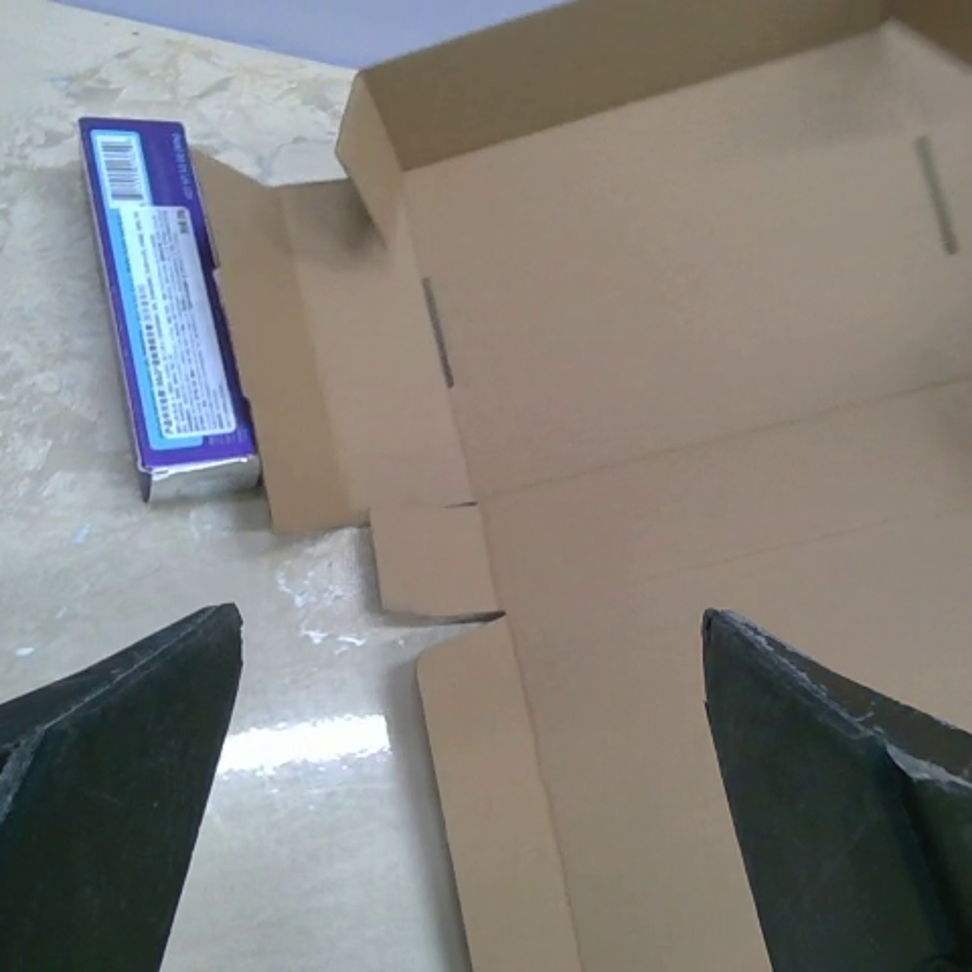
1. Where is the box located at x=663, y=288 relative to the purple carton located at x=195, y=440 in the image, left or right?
Right.
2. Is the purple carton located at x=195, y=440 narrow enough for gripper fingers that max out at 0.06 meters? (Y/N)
Y.
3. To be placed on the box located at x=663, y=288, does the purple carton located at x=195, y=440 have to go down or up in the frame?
Up.
